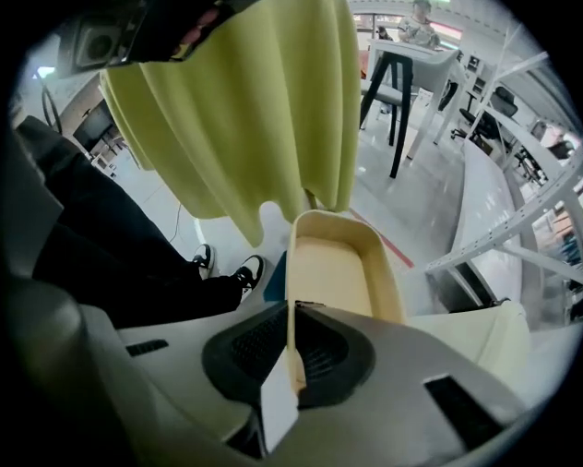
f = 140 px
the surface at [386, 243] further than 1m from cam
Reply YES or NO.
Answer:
NO
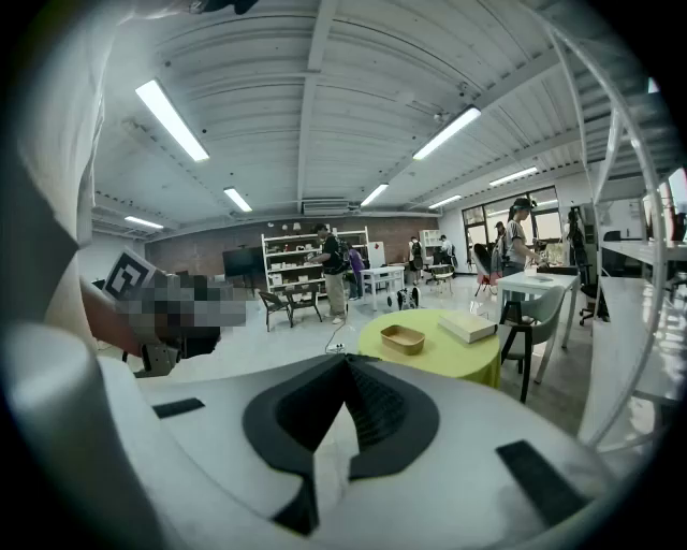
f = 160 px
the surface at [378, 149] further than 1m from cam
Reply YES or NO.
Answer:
YES
